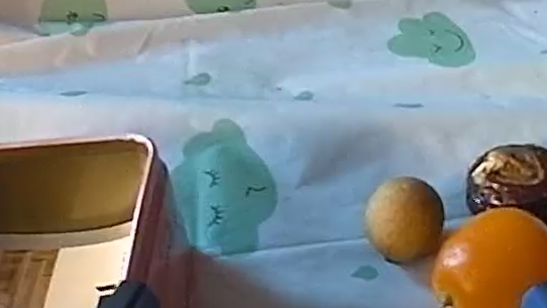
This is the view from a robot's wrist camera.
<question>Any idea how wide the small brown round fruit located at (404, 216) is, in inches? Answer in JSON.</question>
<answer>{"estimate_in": 1.0}</answer>
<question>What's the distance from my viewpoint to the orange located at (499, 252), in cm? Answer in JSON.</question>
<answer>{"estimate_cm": 16.7}</answer>
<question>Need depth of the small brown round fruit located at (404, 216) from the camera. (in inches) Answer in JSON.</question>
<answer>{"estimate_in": 7.6}</answer>
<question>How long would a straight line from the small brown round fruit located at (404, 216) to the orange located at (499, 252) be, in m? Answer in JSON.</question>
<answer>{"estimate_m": 0.036}</answer>
